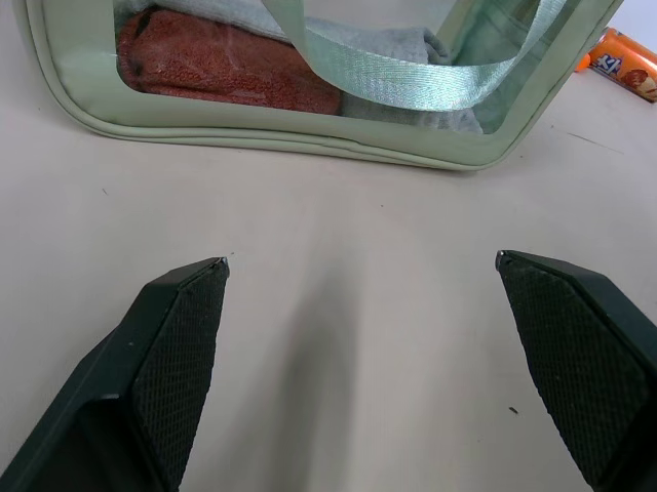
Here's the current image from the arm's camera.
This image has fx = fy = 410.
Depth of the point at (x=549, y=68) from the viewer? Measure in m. About 0.218 metres
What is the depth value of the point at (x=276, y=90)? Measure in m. About 0.209 metres
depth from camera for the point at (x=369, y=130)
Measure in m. About 0.219 metres
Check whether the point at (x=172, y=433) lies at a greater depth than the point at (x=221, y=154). No
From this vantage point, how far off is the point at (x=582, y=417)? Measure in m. About 0.068 metres
